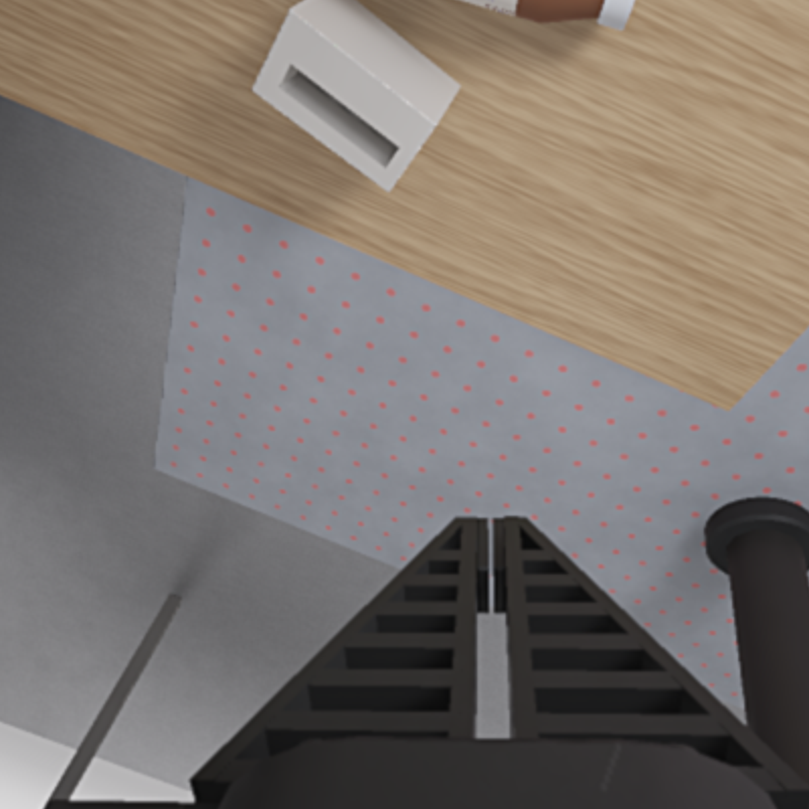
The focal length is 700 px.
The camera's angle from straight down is 45°.
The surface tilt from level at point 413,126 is 1°.
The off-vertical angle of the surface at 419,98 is 1°.
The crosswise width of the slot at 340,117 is 0.015 m.
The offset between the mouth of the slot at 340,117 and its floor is 0.024 m.
